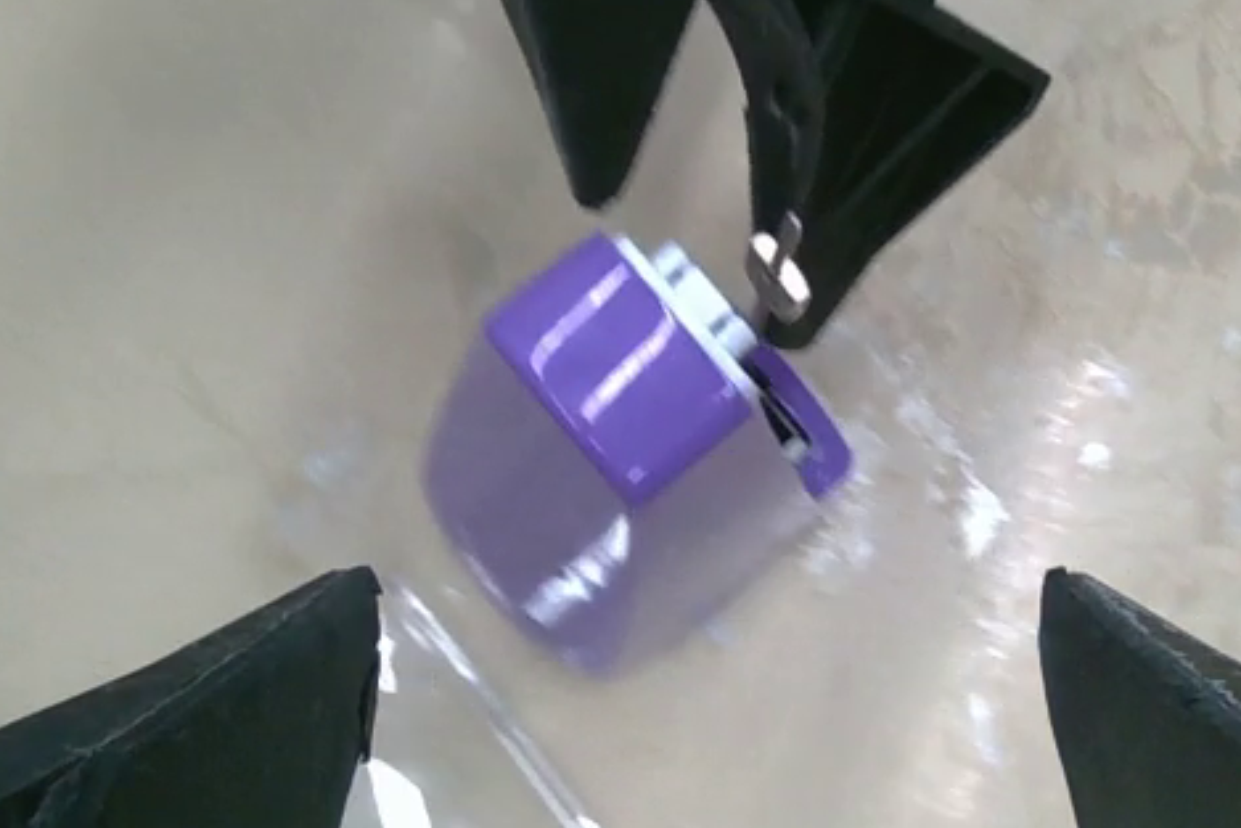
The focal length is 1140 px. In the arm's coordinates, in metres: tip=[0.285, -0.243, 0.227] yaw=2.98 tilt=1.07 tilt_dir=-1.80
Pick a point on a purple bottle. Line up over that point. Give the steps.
Purple bottle: pixel (636, 461)
Going straight down, the gripper lands at: (646, 647)
Offset right in the image: about -0.009 m
Offset up in the image: about 0.023 m
Image right, in the arm's axes = (cos(yaw), sin(yaw)) = (cos(2.98), sin(2.98)) = (-0.987, 0.161)
Image up, in the arm's axes = (-sin(yaw), cos(yaw)) = (-0.161, -0.987)
Move = offset right * image right + offset up * image up = -0.009 * (-0.987, 0.161) + 0.023 * (-0.161, -0.987) = (0.005, -0.024) m
Target = tip + move = (0.285, -0.243) + (0.005, -0.024) = (0.290, -0.267) m
Distance to move = sqrt(0.005^2 + (-0.024)^2) = 0.025 m
Lined up before the move (within 0.02 m)? 0.025 >= 0.02, so no
